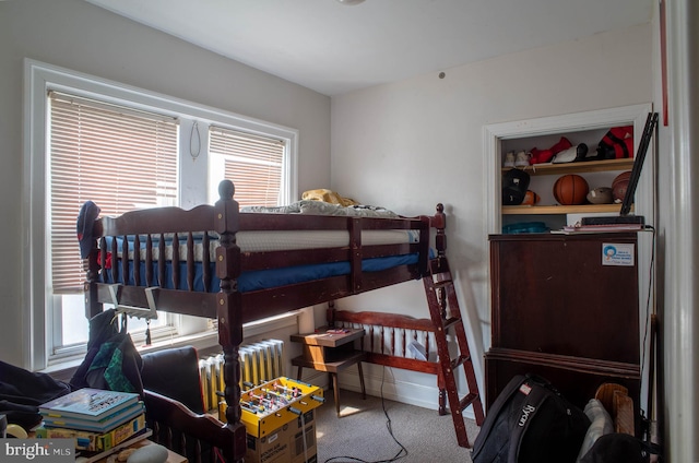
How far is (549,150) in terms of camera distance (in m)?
3.06

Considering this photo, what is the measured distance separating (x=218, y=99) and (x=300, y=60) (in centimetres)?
66

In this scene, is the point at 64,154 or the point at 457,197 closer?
the point at 64,154

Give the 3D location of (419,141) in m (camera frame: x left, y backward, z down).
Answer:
(-0.57, -3.25, -0.73)

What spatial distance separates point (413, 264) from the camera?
2725 millimetres

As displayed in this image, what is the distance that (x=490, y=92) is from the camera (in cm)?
294

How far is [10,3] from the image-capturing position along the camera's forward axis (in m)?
1.83

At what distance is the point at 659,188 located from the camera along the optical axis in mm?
1713

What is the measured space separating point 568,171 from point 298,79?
2.30 m

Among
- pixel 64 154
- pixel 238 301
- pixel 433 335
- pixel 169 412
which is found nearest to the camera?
pixel 238 301

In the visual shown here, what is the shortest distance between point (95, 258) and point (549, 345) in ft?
7.16

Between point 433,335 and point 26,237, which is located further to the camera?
point 433,335

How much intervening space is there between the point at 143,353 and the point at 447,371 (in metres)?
1.91

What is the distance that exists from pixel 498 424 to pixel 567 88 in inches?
85.7

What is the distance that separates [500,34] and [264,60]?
1609 mm

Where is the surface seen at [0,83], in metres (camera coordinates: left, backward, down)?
(1.58, -1.81, -0.67)

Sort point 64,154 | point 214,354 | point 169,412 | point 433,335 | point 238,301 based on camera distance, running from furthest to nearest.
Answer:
point 433,335 > point 214,354 > point 64,154 > point 169,412 > point 238,301

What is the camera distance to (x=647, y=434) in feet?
5.25

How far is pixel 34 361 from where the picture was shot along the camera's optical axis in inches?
74.6

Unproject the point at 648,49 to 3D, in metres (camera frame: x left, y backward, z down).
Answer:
(-1.80, -2.41, -1.10)

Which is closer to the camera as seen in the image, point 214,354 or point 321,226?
point 321,226

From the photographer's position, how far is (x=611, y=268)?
1700 millimetres

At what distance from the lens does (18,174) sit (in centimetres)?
185
